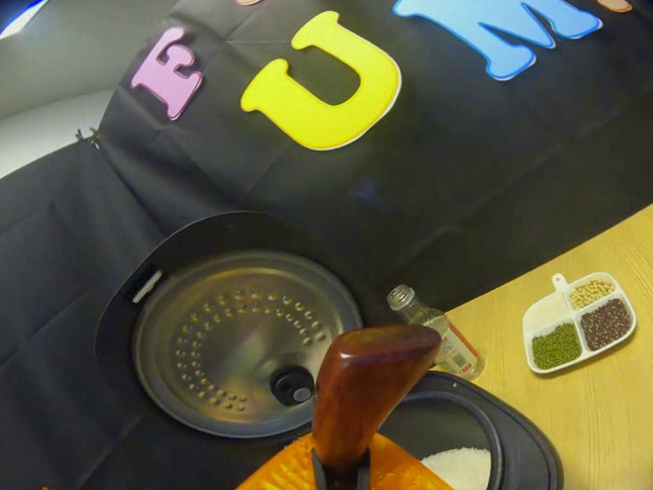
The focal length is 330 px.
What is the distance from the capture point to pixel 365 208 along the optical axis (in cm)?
70.1

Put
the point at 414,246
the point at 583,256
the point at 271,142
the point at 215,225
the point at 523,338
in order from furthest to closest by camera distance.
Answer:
the point at 271,142
the point at 414,246
the point at 583,256
the point at 523,338
the point at 215,225

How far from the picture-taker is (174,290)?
22.1 centimetres

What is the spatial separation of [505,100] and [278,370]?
2.056 feet

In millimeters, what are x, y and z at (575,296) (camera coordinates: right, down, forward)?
(368, 69, 362)

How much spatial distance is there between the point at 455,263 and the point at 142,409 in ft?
2.087

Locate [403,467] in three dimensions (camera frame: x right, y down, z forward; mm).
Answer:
(26, 87, 83)

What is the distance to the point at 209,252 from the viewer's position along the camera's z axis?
218 mm

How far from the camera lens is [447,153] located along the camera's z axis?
57.6 centimetres

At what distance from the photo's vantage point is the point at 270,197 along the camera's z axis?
80.7 cm

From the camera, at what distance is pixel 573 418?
0.210 m

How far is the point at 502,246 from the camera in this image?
587 millimetres

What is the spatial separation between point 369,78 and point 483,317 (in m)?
0.593

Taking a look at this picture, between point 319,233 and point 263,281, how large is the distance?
53.8 cm

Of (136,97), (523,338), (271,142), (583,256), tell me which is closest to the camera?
(523,338)

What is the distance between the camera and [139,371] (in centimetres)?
21.1

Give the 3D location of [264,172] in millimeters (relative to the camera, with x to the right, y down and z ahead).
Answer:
(-158, -213, 792)

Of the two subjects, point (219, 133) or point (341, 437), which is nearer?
point (341, 437)

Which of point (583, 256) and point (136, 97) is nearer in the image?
point (583, 256)

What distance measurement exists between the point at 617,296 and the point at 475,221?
0.345 m

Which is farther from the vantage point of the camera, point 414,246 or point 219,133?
point 219,133

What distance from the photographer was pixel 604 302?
0.987 ft

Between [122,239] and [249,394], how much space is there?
0.981 metres
